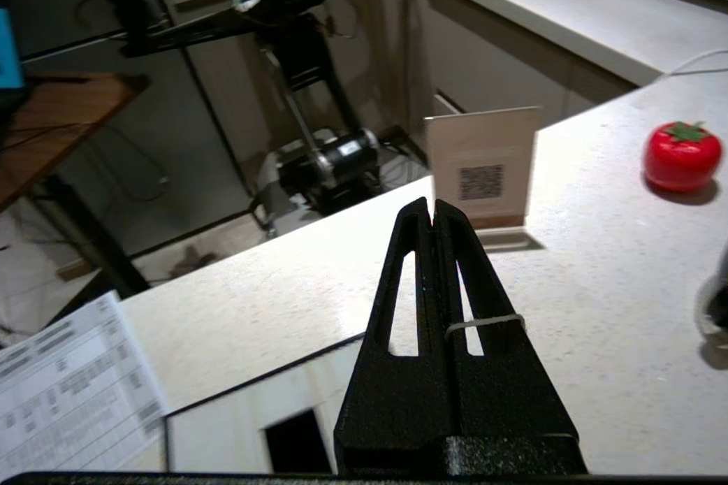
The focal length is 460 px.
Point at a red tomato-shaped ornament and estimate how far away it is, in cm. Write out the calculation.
Location: (685, 150)
Endpoints: (682, 192), (684, 123)
Size in the image = sqrt((684 - 682)^2 + (192 - 123)^2) = 69 px
Actual size ≈ 7.6 cm
Distance = focal length * actual size / size in the image = 460 * 7.6 / 69 = 50.7 cm
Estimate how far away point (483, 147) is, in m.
0.431
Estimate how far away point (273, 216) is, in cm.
149.6
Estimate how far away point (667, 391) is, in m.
0.378
